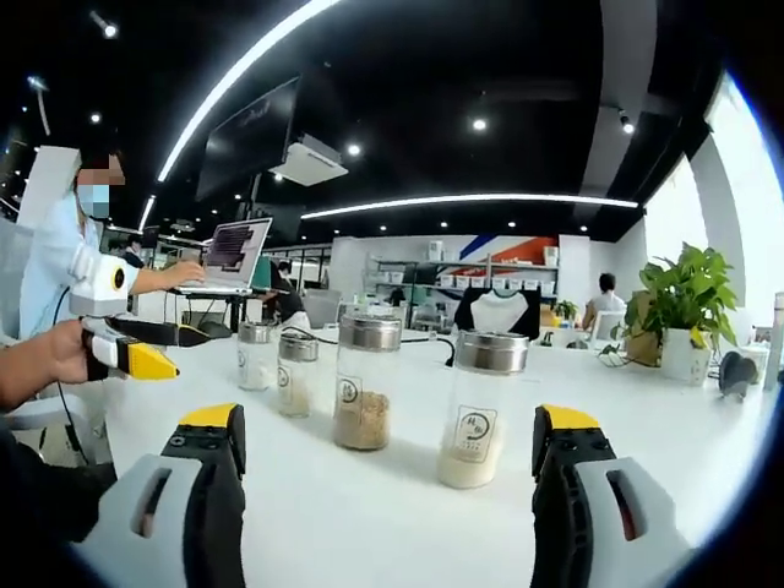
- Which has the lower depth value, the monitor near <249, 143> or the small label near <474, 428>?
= small label
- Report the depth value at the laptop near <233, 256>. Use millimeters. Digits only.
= 762
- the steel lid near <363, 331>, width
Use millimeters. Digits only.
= 28
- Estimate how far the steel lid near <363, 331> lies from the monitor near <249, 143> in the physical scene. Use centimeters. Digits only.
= 84.1
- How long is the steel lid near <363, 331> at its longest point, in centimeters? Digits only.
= 5.0
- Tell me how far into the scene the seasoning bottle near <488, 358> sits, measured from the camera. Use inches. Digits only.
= 6.0
